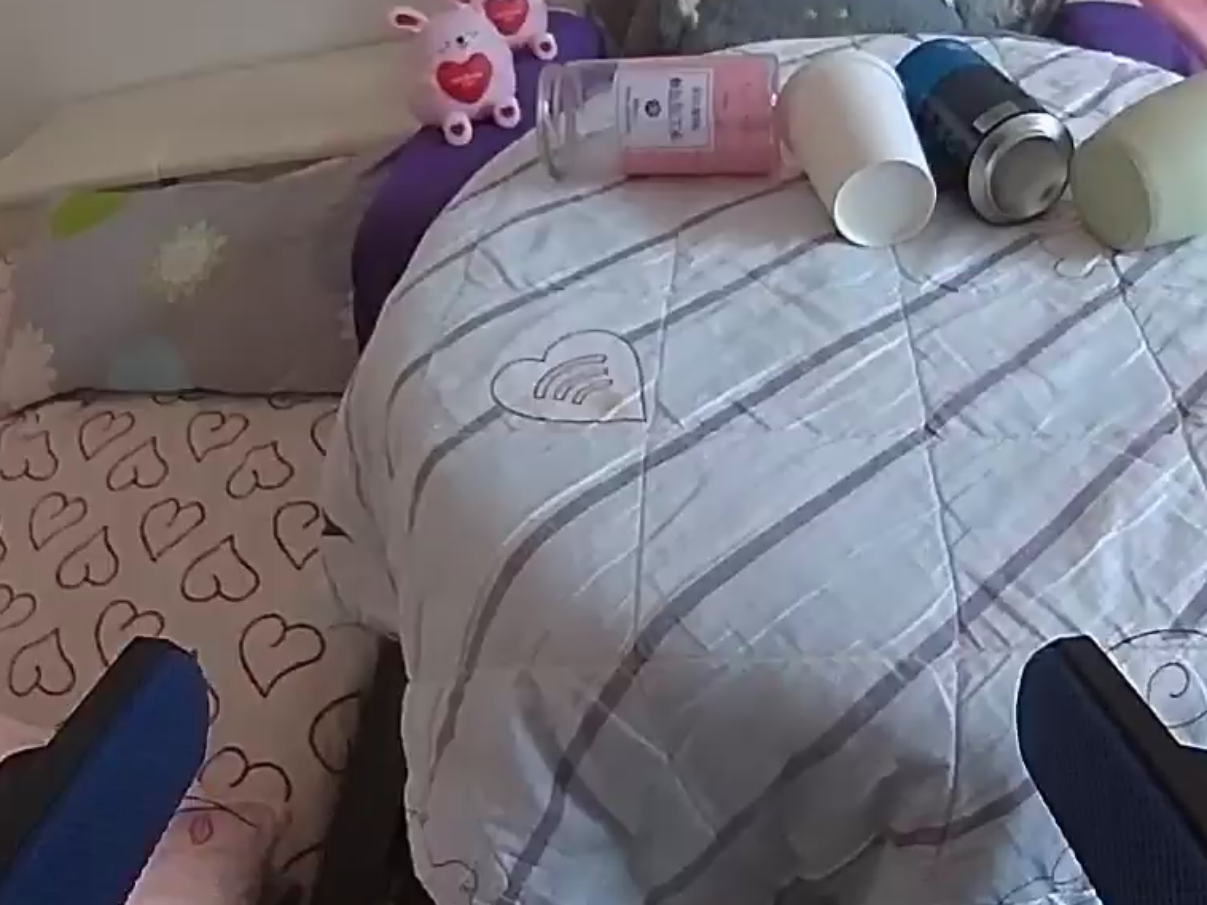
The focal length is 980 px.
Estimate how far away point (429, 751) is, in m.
0.402
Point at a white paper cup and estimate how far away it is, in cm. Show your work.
Position in the image: (860, 145)
Endpoints: (798, 168), (915, 130)
Size in the image = sqrt((915 - 798)^2 + (168 - 130)^2) = 123 px
Physical size ≈ 6.2 cm
Depth = focal length * physical size / size in the image = 980 * 6.2 / 123 = 49.4 cm
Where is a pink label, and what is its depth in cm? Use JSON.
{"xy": [653, 121], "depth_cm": 52.4}
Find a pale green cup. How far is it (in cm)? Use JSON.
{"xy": [1179, 156], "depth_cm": 40.9}
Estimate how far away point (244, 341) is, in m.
1.162
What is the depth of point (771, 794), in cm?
32.1
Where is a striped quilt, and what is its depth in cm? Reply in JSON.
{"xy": [868, 464], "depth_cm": 35.9}
